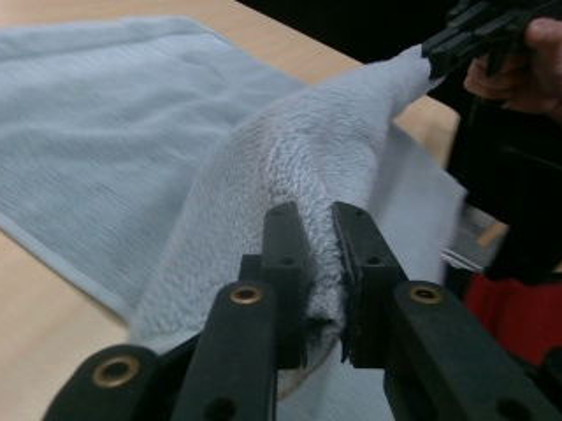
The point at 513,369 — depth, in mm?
51 mm
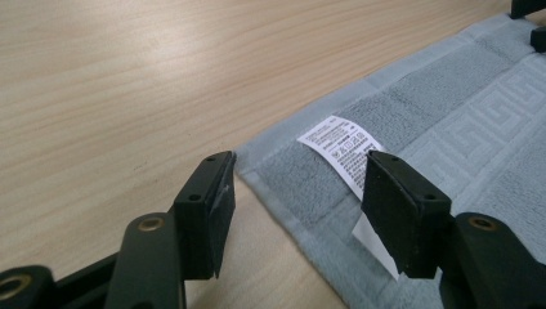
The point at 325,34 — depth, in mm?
218 mm
